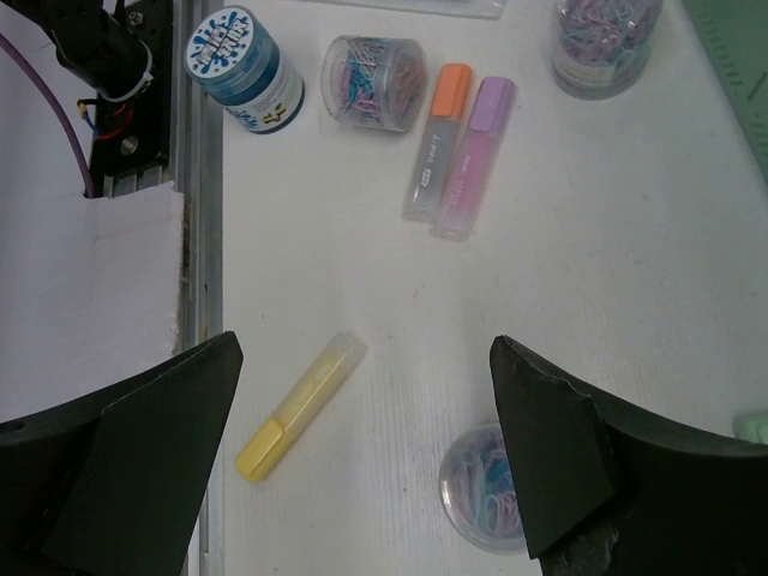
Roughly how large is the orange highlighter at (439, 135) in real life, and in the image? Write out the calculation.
True size ≈ 11.3 cm
Edge pixels: (418, 219), (458, 64)
Size in pixels = √((458 - 418)² + (219 - 64)²) = 160 px
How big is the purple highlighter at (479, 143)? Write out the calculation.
True size ≈ 11.4 cm
Edge pixels: (449, 238), (500, 77)
Size in pixels = √((500 - 449)² + (238 - 77)²) = 169 px
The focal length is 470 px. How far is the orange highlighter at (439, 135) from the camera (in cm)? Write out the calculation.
Depth = focal length × true size / size in pixels = 470 × 11.3 / 160 = 33.2 cm
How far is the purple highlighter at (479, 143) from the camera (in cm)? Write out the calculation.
Depth = focal length × true size / size in pixels = 470 × 11.4 / 169 = 31.7 cm
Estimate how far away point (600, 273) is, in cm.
28.0
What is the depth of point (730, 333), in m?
0.251
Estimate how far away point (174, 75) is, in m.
0.452
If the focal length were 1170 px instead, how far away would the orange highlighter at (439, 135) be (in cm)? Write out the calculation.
Depth = focal length × true size / size in pixels = 1170 × 11.3 / 160 = 82.6 cm
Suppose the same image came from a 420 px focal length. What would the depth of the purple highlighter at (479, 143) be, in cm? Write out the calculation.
Depth = focal length × true size / size in pixels = 420 × 11.4 / 169 = 28.3 cm
